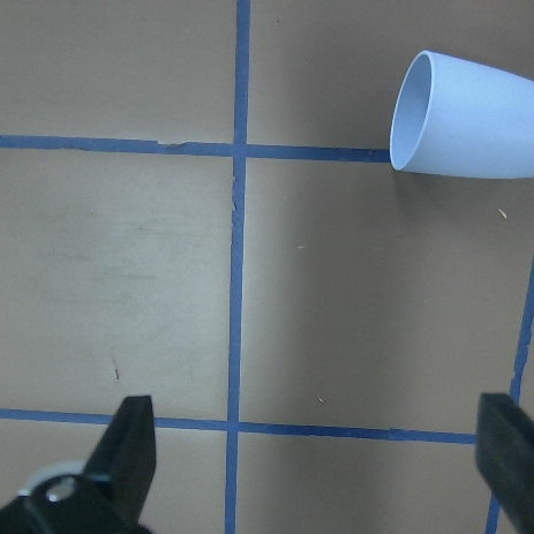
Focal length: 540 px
> how much to nudge the hand left or right for the cup
In centimeters, please.
10.3 right
> Determine if the end effector, advanced 9 centimeters along its pointing direction, would still be short of the cup. (Y/N)
Y
> Please tell me if, in the camera image, the end effector must shift up or down to be aimed at the cup.
up
